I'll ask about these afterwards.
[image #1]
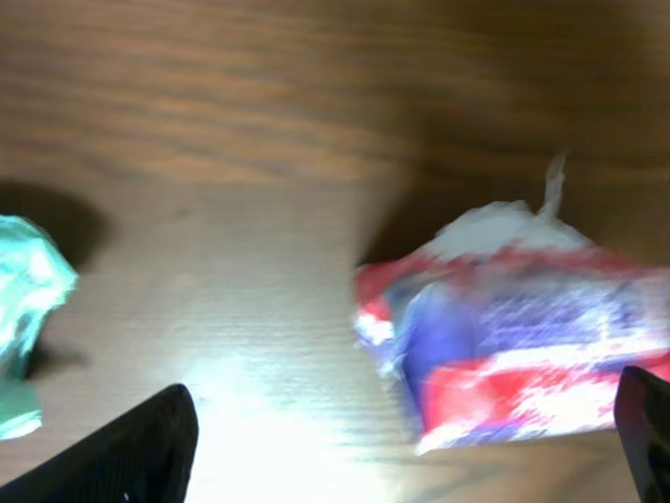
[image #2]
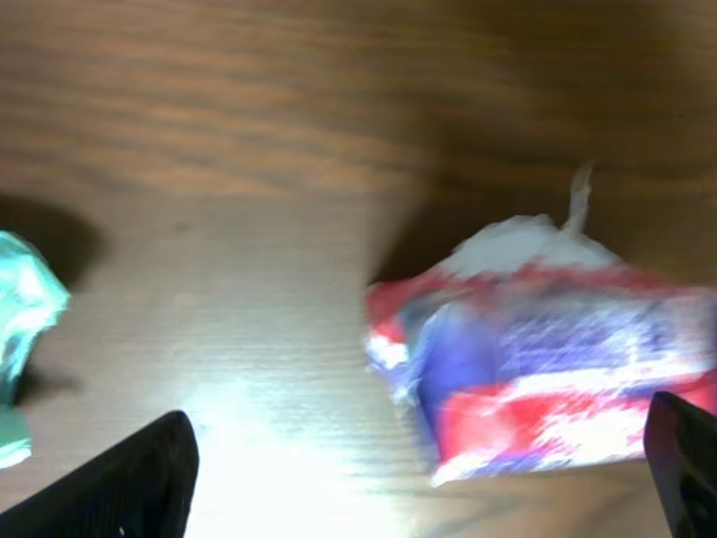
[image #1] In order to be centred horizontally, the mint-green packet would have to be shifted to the right.
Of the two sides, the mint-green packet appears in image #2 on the left.
